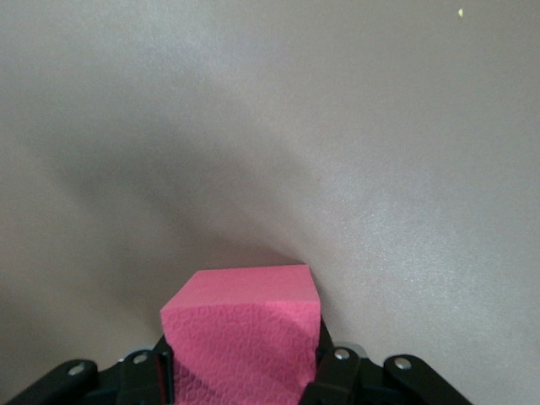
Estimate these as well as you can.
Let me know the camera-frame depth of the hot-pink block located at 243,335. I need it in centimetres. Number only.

11.5

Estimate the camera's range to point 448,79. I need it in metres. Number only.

0.168

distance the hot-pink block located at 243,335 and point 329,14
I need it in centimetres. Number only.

16.0

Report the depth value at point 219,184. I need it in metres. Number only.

0.175

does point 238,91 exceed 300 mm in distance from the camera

No.

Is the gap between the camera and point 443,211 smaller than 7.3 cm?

No.

